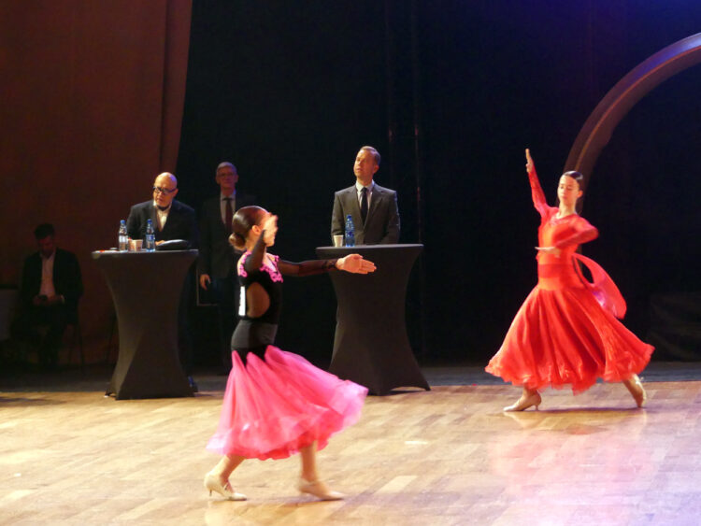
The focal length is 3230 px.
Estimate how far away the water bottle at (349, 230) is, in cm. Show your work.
Edges: (348, 214), (350, 246)
Real size ≈ 24.4 cm
Apparent size = sqrt((350 - 348)^2 + (246 - 214)^2) = 32 px
Depth = focal length * real size / apparent size = 3230 * 24.4 / 32 = 2462.9 cm
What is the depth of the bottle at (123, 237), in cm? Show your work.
Edges: (123, 219), (123, 250)
Real size ≈ 23.4 cm
Apparent size = 250 - 219 = 31 px
Depth = focal length * real size / apparent size = 3230 * 23.4 / 31 = 2438.1 cm
